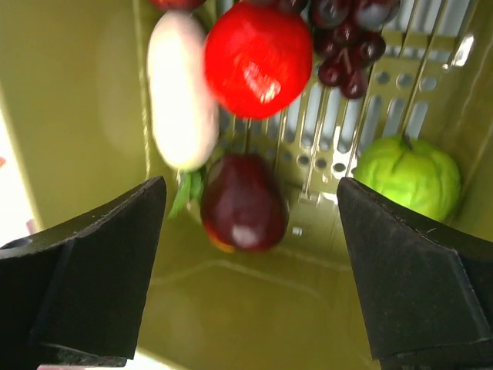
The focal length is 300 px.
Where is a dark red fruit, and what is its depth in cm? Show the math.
Location: (242, 205)
Edges: (244, 154), (244, 250)
Apparent size = 250 - 154 = 96 px
Actual size ≈ 7.6 cm
Distance = focal length × actual size / apparent size = 300 × 7.6 / 96 = 23.8 cm
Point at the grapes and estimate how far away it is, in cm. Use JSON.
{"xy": [347, 46], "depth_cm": 17.4}
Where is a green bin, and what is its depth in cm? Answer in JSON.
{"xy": [77, 100], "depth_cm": 19.7}
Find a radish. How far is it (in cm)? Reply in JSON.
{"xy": [181, 100], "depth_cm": 23.2}
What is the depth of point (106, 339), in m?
0.09
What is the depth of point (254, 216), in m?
0.23
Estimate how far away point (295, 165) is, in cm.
26.7
